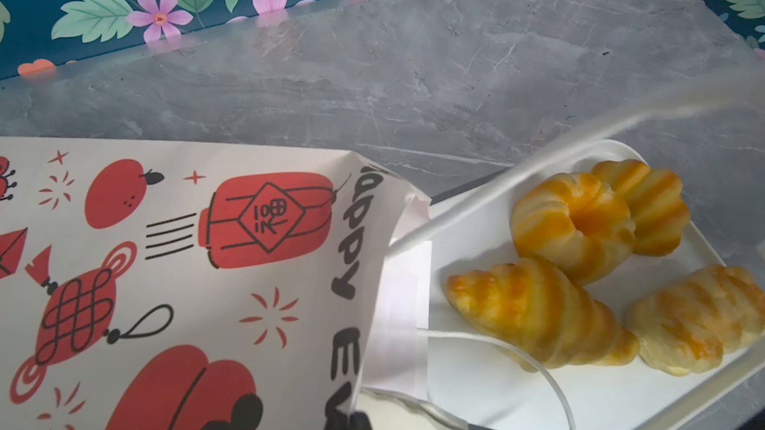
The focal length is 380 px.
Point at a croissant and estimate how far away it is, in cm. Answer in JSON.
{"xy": [520, 302], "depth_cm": 27.3}
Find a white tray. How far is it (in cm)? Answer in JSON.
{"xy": [633, 402], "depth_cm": 29.5}
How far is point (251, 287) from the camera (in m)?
0.149
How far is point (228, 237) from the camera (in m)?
0.171
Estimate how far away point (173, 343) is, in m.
0.145
